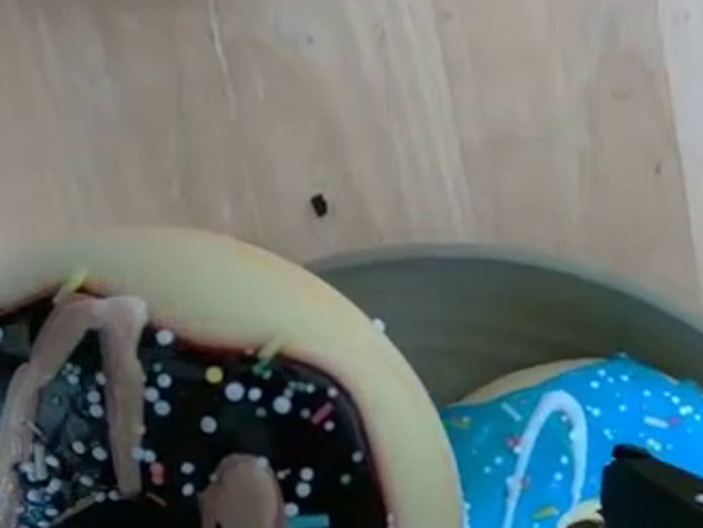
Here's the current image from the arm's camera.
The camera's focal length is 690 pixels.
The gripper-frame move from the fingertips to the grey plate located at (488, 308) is 2.0 centimetres right, 1.4 centimetres up and 4.2 centimetres forward.
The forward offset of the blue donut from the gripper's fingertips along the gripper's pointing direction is 1.4 centimetres.
